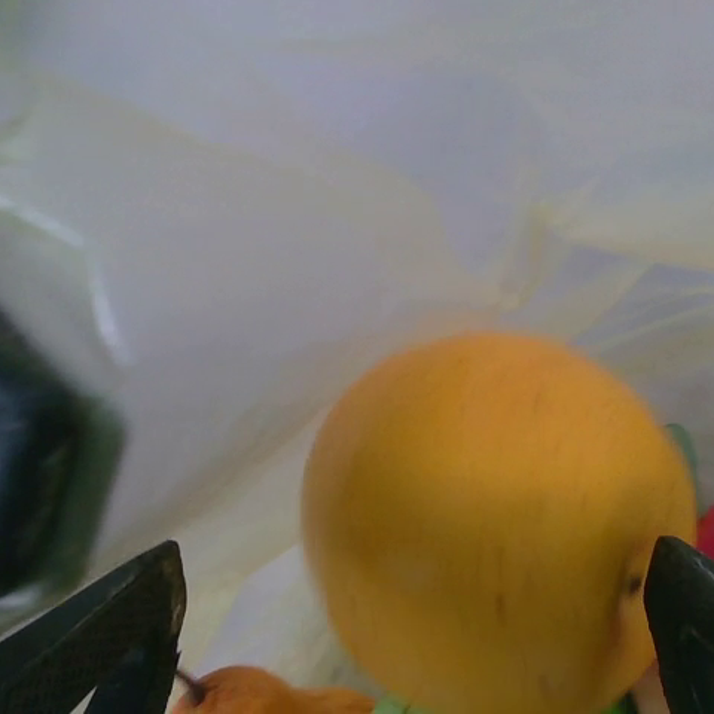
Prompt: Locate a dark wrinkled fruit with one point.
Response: no dark wrinkled fruit visible

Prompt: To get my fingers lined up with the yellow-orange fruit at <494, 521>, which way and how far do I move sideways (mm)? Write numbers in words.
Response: fourteen millimetres to the right

